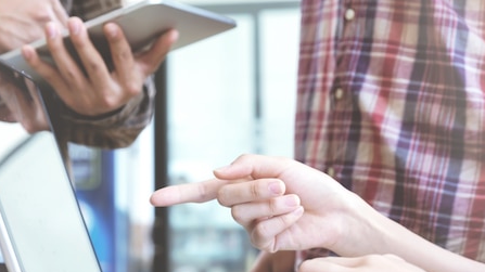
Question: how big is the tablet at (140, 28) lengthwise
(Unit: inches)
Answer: 8.0 in end to end.

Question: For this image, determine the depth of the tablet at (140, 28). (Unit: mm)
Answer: Looks like 1008 mm.

